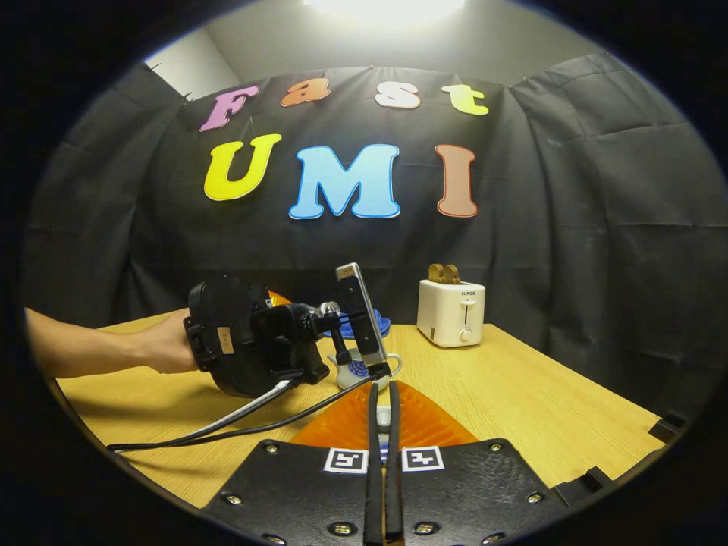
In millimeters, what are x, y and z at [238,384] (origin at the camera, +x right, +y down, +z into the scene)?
(-100, 98, 152)

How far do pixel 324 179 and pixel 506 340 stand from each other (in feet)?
2.569

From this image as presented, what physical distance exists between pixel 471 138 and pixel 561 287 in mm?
700

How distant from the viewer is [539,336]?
613 mm

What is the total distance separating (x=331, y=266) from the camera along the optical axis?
0.759m

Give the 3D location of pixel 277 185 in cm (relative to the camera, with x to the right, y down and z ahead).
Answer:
(-30.1, -34.0, 74.4)

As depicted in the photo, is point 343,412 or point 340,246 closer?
point 343,412

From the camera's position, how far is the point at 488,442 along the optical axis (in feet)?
0.183

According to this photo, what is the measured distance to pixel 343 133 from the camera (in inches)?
29.34

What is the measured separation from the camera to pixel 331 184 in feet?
2.433

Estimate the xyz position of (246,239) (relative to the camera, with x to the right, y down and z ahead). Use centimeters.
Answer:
(-40.5, -13.2, 75.2)

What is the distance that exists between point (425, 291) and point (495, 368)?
314 mm

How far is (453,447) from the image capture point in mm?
58

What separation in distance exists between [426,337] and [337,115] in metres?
0.944

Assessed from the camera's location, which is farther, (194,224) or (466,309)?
(194,224)

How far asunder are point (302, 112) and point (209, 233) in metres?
0.646

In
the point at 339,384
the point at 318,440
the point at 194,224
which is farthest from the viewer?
the point at 194,224

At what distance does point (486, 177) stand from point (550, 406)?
32.62 inches

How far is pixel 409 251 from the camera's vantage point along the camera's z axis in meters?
0.754

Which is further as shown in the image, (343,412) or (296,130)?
(296,130)

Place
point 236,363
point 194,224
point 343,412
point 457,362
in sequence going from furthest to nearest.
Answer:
point 194,224, point 457,362, point 236,363, point 343,412

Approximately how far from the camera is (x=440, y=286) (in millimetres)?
549

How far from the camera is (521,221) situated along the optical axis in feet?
2.282
